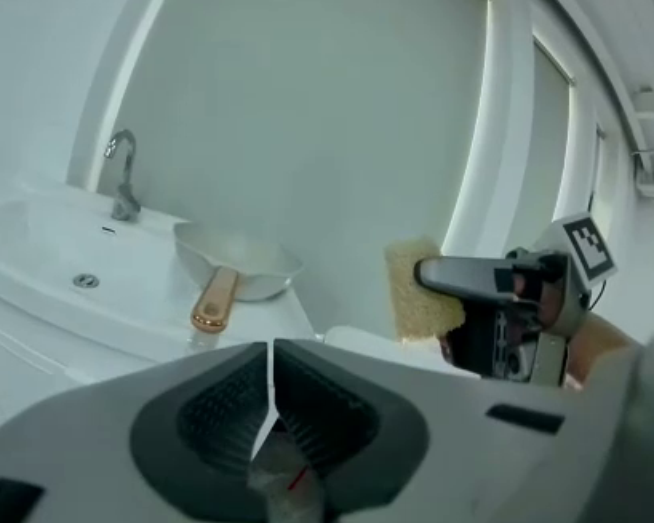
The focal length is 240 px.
Prompt: Depth to point (373, 298), please. Roughly is fine.
Response: 112 cm

Prompt: From where the camera stands, is point (349, 7) or point (229, 291) closer?
Response: Point (229, 291)

Prompt: Work out how far point (235, 339) is from point (373, 298). Roughly is fine.
Response: 85 cm

Prompt: Check whether the distance from the camera to point (235, 339) exceeds 17 cm.
Response: Yes

Prompt: I want to know how far point (82, 147) is from the camera. Roughly is fine.
Response: 48 cm

